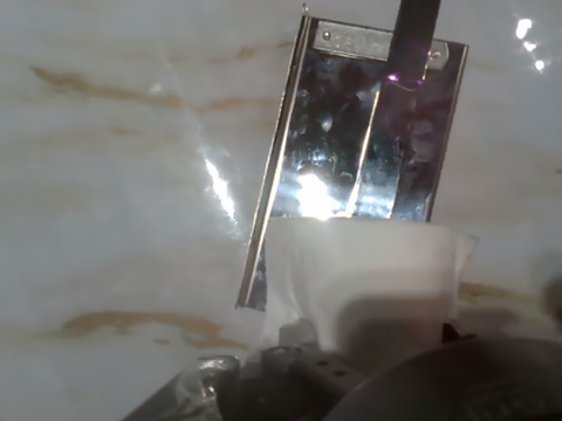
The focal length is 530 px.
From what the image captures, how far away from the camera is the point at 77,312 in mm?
314

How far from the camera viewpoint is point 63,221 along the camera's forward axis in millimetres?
318

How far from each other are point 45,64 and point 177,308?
169 mm

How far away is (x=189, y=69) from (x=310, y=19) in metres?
0.081

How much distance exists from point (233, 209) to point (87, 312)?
10.6 centimetres

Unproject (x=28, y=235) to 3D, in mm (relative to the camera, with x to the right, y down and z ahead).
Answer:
(-151, 15, 318)

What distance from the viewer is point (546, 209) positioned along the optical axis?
31.9 cm

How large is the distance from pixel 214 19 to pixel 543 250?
243mm

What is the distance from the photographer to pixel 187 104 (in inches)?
12.76

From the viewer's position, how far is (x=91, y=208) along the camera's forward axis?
0.319 metres

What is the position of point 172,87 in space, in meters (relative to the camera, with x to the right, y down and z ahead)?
(-0.066, -0.076, 0.325)

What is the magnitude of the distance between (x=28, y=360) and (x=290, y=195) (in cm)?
18.3

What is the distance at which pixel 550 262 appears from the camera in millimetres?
317

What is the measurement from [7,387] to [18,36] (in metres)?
0.212

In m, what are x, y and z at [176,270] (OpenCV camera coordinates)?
(-0.063, 0.036, 0.316)

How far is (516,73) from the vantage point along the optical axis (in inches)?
12.82

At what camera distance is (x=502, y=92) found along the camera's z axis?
0.325 metres

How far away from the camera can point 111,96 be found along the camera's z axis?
0.324 metres
